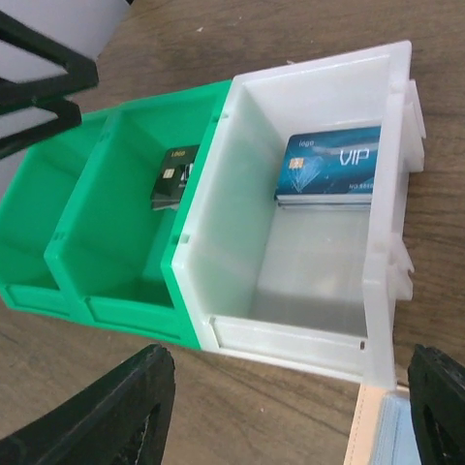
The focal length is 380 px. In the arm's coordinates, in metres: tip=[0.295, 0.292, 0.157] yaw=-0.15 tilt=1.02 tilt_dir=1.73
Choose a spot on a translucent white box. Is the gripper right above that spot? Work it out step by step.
Translucent white box: at (297, 290)
Spot straight below the gripper: (405, 407)
Gap right in the image ≈ -0.063 m
Gap up in the image ≈ 0.076 m
Image right, in the arm's axes = (cos(yaw), sin(yaw)) = (cos(-0.15), sin(-0.15)) = (0.989, -0.149)
Image up, in the arm's axes = (-sin(yaw), cos(yaw)) = (0.149, 0.989)
Move = gap right * image right + gap up * image up = -0.063 * (0.989, -0.149) + 0.076 * (0.149, 0.989) = (-0.051, 0.085) m
Target = tip + move = (0.295, 0.292) + (-0.051, 0.085) = (0.244, 0.377) m
Distance to move = sqrt((-0.051)^2 + 0.085^2) = 0.099 m
Lined up (within 0.02 m)? 0.099 >= 0.02, so no
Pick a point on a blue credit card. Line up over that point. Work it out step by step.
Blue credit card: at (331, 162)
Spot straight below the gripper: (405, 407)
Gap right in the image ≈ -0.022 m
Gap up in the image ≈ 0.154 m
Image right, in the arm's axes = (cos(yaw), sin(yaw)) = (cos(-0.15), sin(-0.15)) = (0.989, -0.149)
Image up, in the arm's axes = (-sin(yaw), cos(yaw)) = (0.149, 0.989)
Move = gap right * image right + gap up * image up = -0.022 * (0.989, -0.149) + 0.154 * (0.149, 0.989) = (0.001, 0.156) m
Target = tip + move = (0.295, 0.292) + (0.001, 0.156) = (0.296, 0.448) m
Distance to move = sqrt(0.001^2 + 0.156^2) = 0.156 m
Lined up before the move (within 0.02 m)? 0.156 >= 0.02, so no
